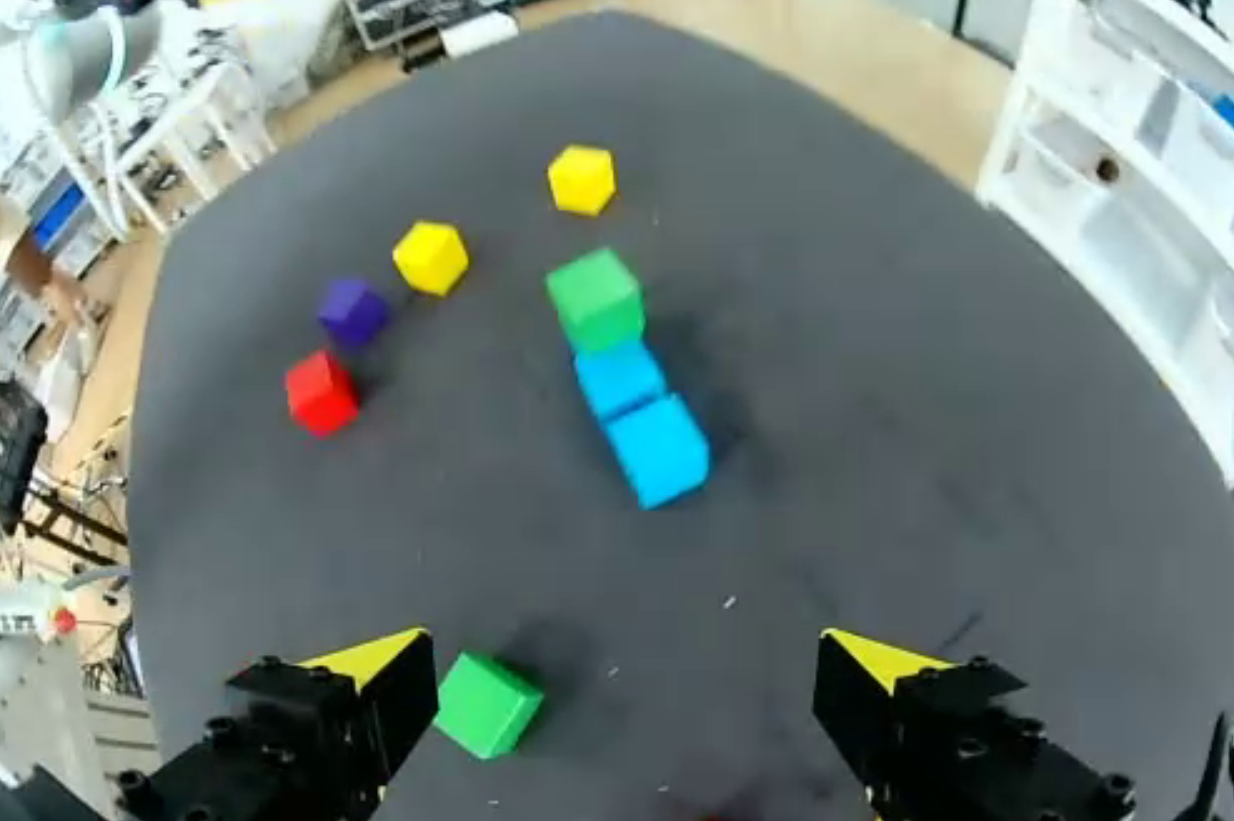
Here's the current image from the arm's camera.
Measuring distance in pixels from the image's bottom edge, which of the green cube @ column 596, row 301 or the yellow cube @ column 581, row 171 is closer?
The green cube.
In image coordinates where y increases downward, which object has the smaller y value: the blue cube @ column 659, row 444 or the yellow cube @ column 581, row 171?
The yellow cube.
